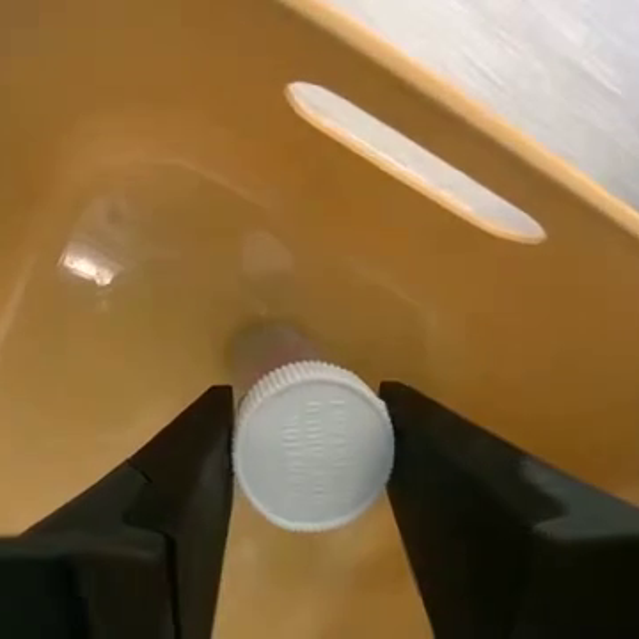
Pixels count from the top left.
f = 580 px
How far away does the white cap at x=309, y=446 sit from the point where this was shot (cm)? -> around 8.9cm
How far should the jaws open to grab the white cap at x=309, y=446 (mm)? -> around 25mm
